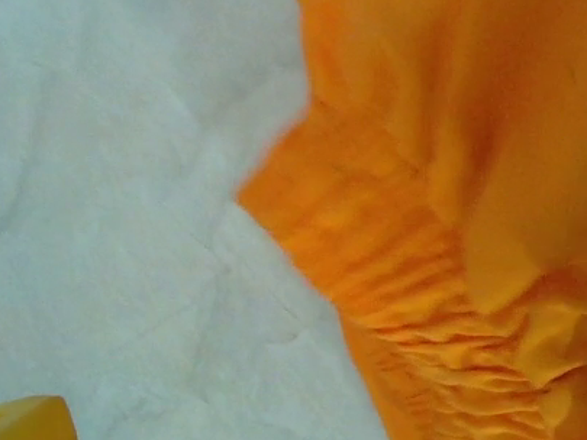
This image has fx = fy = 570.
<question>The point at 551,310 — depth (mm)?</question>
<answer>Somewhere near 187 millimeters.</answer>
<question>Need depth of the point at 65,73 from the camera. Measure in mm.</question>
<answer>Estimated at 380 millimeters.</answer>
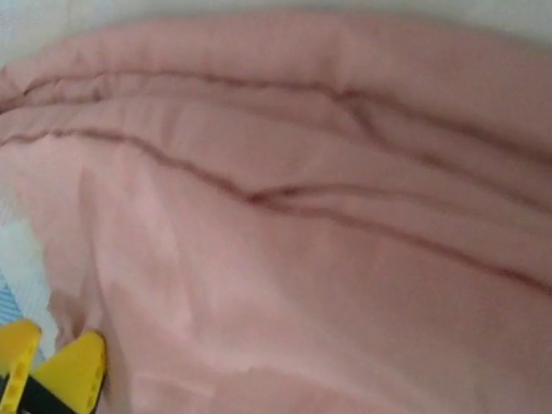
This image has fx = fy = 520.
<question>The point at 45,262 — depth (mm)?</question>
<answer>Somewhere near 443 millimeters.</answer>
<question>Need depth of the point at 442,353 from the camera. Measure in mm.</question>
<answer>Estimated at 127 millimeters.</answer>
